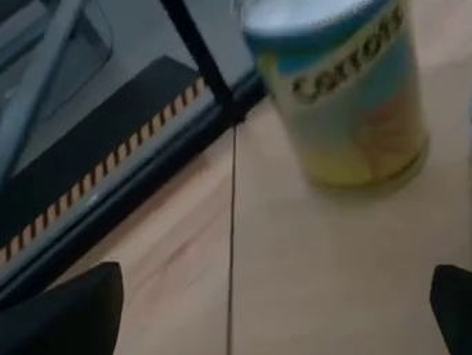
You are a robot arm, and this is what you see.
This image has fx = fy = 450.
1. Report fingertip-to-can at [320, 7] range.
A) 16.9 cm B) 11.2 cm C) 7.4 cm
B
